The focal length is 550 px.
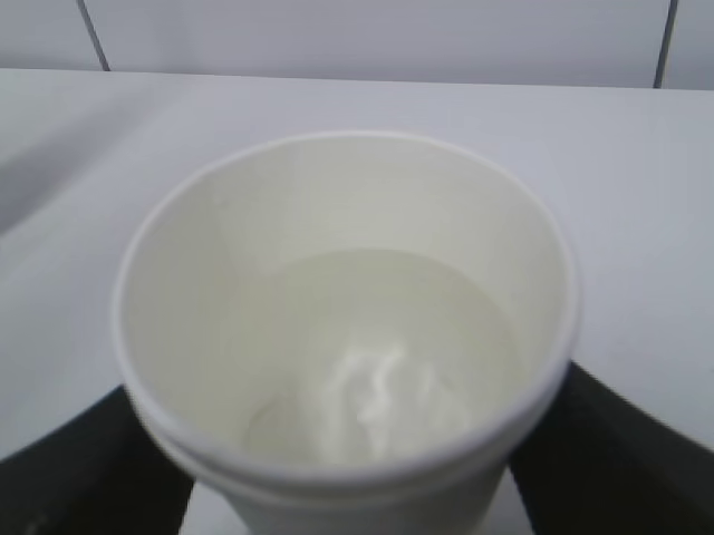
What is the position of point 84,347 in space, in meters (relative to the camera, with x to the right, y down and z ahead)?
(-0.105, 0.038, 0.211)

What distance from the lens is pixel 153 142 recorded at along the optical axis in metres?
0.340

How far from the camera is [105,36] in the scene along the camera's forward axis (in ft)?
1.430

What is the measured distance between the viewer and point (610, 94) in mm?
309

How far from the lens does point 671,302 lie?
0.621 feet

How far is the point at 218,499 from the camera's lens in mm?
157

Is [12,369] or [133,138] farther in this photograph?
[133,138]

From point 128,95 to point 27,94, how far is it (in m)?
0.101

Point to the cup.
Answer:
(345, 336)

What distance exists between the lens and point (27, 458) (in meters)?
0.072

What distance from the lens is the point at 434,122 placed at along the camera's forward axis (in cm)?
31.1

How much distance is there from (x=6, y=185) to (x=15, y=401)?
7.00 inches

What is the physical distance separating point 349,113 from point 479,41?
0.091 metres

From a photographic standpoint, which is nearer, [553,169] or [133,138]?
[553,169]

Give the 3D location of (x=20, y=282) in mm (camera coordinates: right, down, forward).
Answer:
(-152, 16, 248)

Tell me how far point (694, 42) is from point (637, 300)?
18.8cm

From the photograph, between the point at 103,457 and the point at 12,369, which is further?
the point at 12,369

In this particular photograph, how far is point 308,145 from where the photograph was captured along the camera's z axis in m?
0.116
